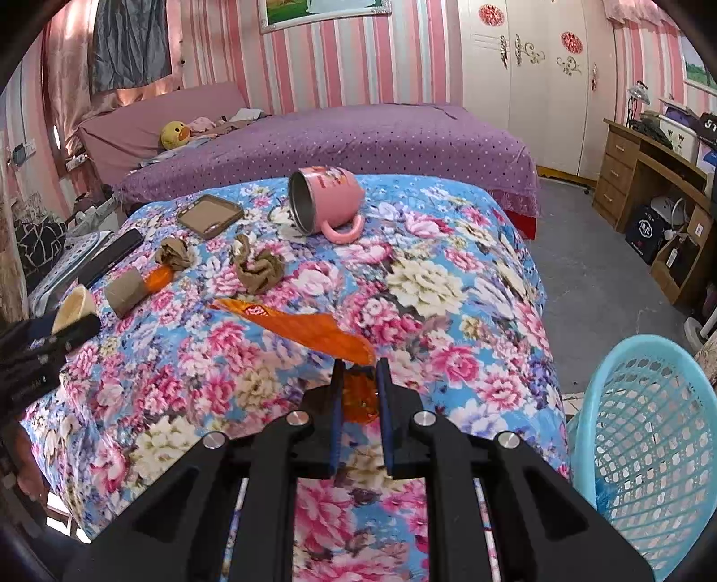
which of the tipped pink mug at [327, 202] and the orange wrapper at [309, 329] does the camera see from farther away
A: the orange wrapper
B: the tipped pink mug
B

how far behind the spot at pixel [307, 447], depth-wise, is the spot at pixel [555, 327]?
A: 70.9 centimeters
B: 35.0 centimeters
A

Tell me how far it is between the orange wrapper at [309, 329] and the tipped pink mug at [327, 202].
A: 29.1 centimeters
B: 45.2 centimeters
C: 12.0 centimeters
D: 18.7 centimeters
D

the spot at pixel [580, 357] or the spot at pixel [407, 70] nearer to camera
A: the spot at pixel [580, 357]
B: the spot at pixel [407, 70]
A

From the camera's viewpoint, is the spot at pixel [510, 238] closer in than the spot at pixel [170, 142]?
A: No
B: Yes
B

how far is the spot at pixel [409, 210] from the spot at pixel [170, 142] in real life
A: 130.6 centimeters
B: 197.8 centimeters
B

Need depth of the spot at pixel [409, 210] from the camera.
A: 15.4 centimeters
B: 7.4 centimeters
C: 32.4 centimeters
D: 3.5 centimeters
C

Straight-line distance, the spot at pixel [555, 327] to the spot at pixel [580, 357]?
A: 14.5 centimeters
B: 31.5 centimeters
A

